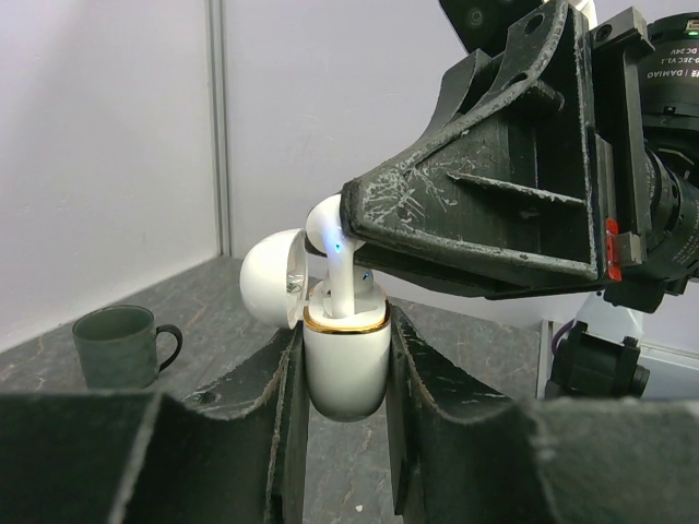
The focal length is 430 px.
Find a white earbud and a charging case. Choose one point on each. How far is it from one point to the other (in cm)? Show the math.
White earbud: pixel (323, 228), depth: about 10.3 cm
Charging case: pixel (345, 355), depth: about 10.5 cm
Gap in the image plane: about 3.1 cm
Depth gap = 10.5 - 10.3 = 0.2 cm
Straight-line distance = sqrt(gap in the image plane^2 + depth gap^2) = sqrt(3.1^2 + 0.2^2) = 3.1 cm
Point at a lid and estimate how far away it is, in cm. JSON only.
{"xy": [275, 266], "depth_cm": 11.8}
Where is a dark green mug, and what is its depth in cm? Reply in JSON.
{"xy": [127, 343], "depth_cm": 50.7}
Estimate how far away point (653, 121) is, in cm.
19.4
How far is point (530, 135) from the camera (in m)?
0.14
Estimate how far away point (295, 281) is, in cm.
12.9
